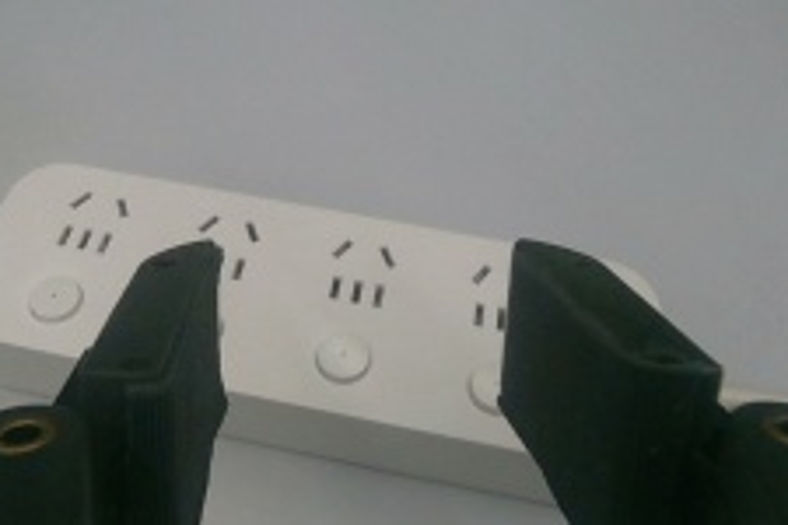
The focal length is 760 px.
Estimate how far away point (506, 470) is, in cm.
20.4
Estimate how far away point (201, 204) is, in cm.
24.0
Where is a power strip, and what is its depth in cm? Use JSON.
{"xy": [362, 299], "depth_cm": 22.0}
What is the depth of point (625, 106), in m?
0.313
